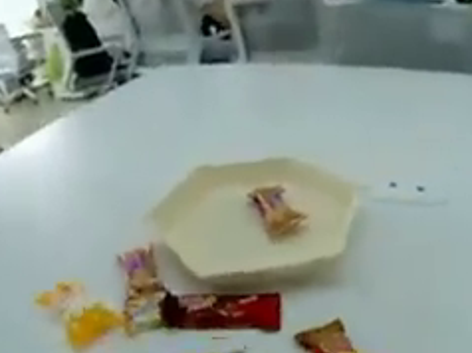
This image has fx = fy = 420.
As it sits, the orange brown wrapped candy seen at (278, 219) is 1.1 inches tall.
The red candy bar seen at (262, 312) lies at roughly 12.5 inches from the camera.
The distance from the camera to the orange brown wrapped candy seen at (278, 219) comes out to 16.2 inches.
